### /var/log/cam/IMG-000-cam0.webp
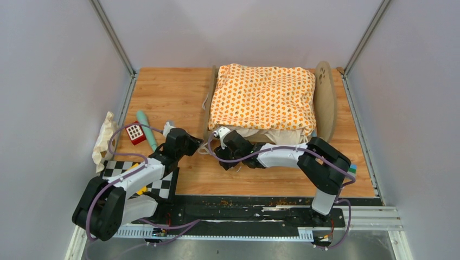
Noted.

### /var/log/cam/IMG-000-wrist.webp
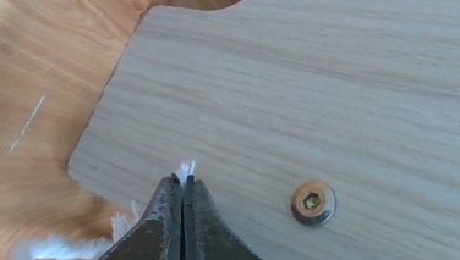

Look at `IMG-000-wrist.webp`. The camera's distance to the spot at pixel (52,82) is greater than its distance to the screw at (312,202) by 4.1 cm.
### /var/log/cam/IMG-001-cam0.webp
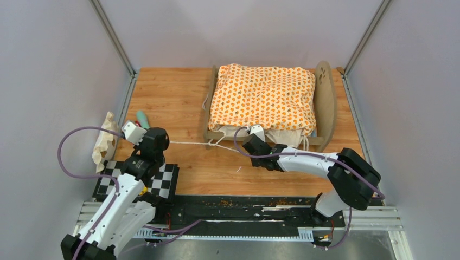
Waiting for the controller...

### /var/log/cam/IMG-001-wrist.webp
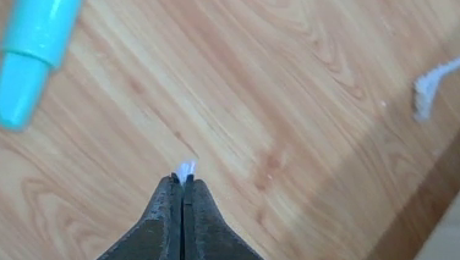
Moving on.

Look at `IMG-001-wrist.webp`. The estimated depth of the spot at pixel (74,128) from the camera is 28.4 cm.
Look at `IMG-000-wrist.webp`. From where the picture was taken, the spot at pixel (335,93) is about 14.9 cm away.
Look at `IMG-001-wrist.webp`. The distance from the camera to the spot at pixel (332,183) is 37.3 cm.
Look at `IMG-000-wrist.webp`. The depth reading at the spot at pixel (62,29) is 17.8 cm.
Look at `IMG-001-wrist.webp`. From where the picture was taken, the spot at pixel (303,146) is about 36.4 cm away.
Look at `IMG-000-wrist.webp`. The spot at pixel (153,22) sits 20.1 cm from the camera.
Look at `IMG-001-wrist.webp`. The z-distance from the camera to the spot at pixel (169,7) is 32.3 cm.
